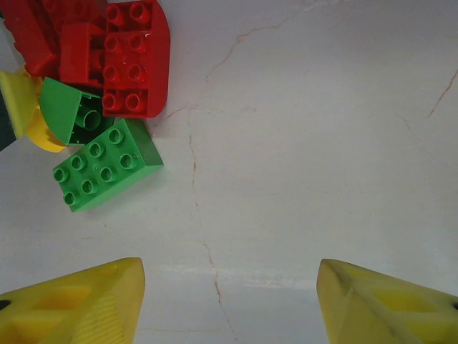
From the hand's current position, the small green studded plastic brick located at (123, 155) is to the left.
To center on the green lego located at (72, 111), the arm must translate left.
Horizontally, the long red lego located at (137, 41) is offset from the gripper to the left.
The axial distance from the jaws to the small green studded plastic brick located at (123, 155) is 74 millimetres.
